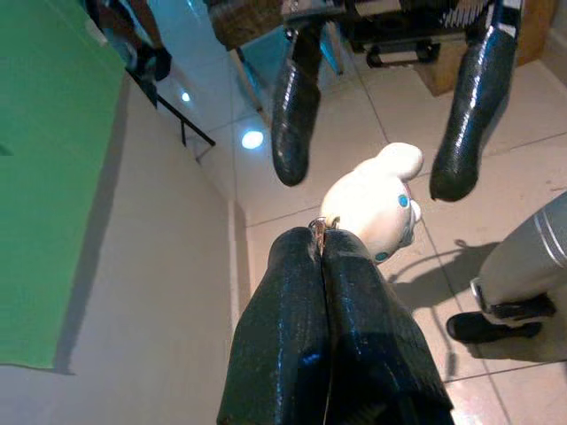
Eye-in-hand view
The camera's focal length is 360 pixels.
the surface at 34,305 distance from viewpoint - 0.39 m
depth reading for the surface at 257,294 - 0.07 m
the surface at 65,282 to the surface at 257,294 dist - 0.46 m
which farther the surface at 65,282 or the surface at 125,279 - the surface at 125,279
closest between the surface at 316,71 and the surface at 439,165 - the surface at 439,165
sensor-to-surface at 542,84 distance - 1.02 m
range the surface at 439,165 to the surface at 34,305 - 0.44 m
